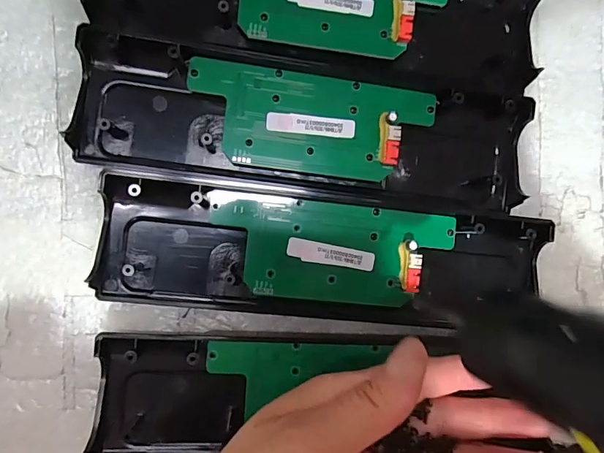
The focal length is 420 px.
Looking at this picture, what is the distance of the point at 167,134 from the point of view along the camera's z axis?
22.9 centimetres

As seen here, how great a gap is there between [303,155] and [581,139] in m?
0.175

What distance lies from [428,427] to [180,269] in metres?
0.145

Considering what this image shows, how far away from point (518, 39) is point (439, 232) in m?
0.127

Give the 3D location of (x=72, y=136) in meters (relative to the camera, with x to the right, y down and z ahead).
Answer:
(-0.117, -0.046, 0.214)

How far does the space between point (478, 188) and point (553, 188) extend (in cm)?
5.0

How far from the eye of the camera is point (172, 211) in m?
0.226

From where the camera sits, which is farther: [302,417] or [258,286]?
[258,286]

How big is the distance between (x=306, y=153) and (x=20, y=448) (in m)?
0.220

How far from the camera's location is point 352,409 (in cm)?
14.2

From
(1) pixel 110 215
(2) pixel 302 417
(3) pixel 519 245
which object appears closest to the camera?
(2) pixel 302 417

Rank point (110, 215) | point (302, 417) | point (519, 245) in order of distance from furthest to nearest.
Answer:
point (519, 245) → point (110, 215) → point (302, 417)

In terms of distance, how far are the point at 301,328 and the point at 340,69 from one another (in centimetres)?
15.0

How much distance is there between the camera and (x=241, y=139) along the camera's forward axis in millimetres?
226

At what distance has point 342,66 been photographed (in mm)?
235

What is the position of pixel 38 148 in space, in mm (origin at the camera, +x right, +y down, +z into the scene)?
(-143, -42, 226)

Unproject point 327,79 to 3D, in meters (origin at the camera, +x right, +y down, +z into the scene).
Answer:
(0.014, -0.083, 0.234)

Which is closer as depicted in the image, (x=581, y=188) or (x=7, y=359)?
(x=7, y=359)

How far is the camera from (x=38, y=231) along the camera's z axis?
224 millimetres

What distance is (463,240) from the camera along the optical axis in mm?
249

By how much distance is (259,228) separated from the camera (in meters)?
0.226

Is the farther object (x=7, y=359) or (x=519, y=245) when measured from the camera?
(x=519, y=245)

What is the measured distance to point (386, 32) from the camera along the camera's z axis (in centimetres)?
23.7
